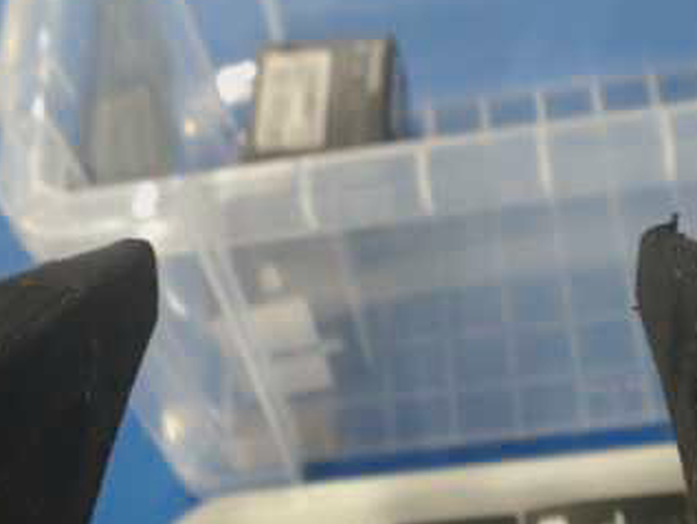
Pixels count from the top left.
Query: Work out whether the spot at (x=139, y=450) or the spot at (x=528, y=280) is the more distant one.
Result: When the spot at (x=139, y=450) and the spot at (x=528, y=280) are compared by camera distance, the farther is the spot at (x=139, y=450).
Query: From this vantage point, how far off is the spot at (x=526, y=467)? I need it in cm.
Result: The camera sees the spot at (x=526, y=467) at a depth of 43.7 cm.
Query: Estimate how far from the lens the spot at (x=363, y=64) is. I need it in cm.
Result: The distance from the camera to the spot at (x=363, y=64) comes out to 52.7 cm.
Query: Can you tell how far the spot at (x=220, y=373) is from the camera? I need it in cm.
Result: The spot at (x=220, y=373) has a depth from the camera of 43.1 cm.
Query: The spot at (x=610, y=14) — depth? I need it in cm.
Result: Relative to the camera, the spot at (x=610, y=14) sits at a depth of 56.8 cm.
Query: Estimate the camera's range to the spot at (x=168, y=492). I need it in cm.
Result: Relative to the camera, the spot at (x=168, y=492) sits at a depth of 49.2 cm.
